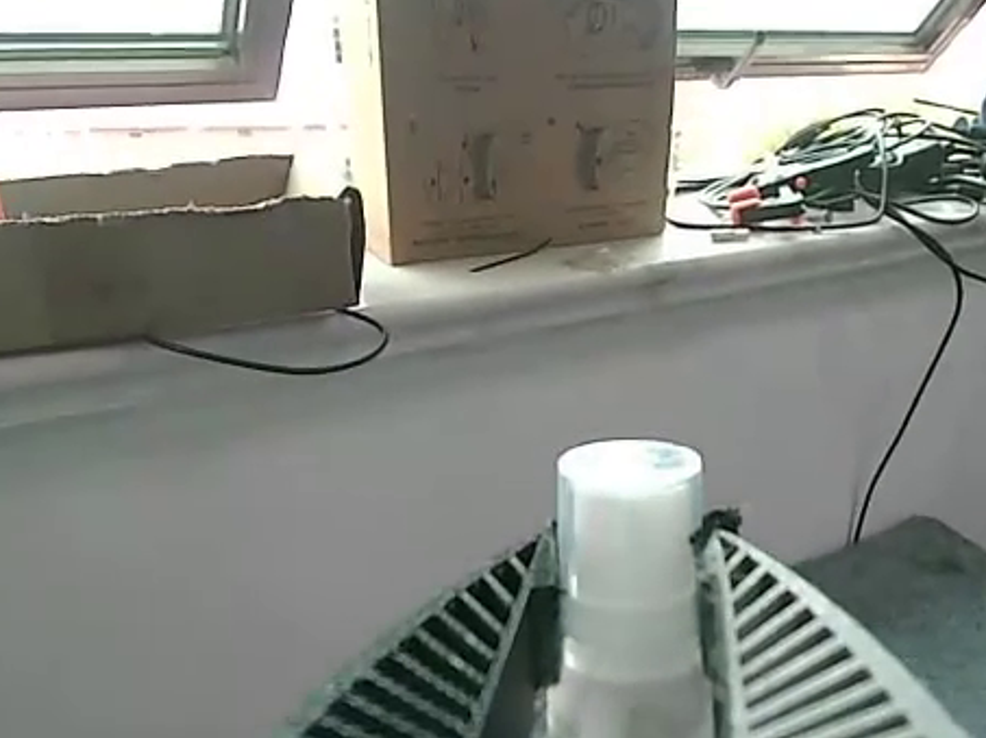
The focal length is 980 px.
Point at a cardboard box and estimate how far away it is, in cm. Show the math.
Location: (508, 29)
Edge pixels: (348, 75), (672, 81)
Span in pixels = √((672 − 348)² + (81 − 75)²) = 324 px
True span ≈ 18.2 cm
Distance = focal length × true span / span in pixels = 980 × 18.2 / 324 = 55.0 cm
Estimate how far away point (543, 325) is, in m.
0.534
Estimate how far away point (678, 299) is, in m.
0.578
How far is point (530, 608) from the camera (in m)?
0.123
